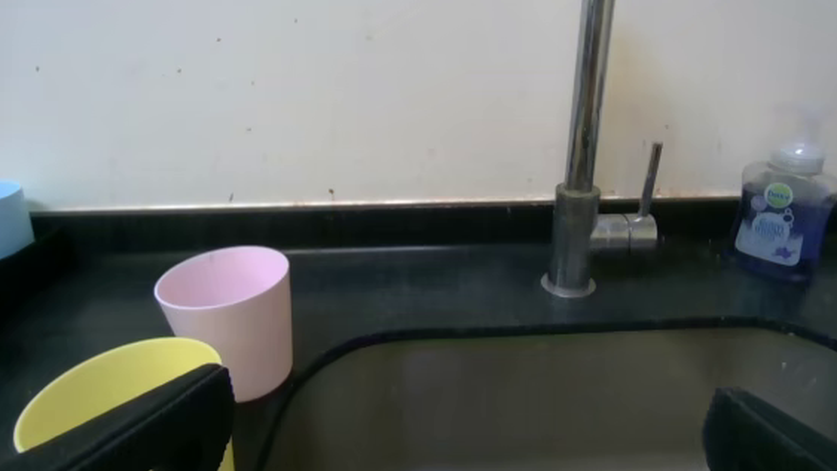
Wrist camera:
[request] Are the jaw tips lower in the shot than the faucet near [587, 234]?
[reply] yes
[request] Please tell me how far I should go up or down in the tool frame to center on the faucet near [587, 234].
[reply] 12.5 centimetres down
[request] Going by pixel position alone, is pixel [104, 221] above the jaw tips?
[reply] yes
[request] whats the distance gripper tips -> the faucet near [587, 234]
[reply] around 33.8 centimetres
